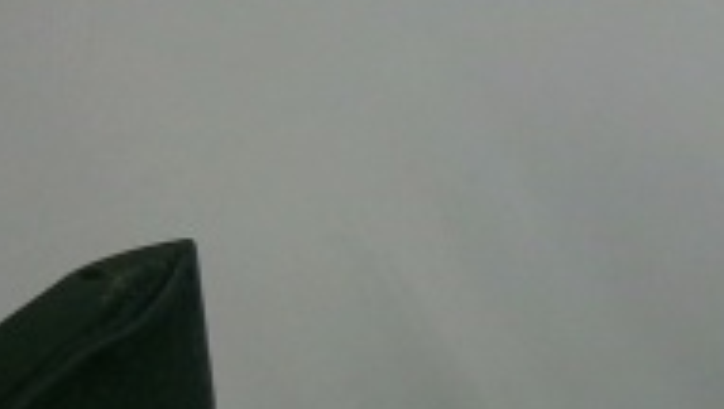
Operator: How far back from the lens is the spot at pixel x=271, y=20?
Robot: 24.2 cm.
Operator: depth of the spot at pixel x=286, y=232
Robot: 20.2 cm.
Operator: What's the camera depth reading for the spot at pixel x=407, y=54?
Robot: 22.7 cm.
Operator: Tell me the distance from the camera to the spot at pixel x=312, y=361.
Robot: 18.3 cm.
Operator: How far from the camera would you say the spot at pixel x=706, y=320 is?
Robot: 17.0 cm.
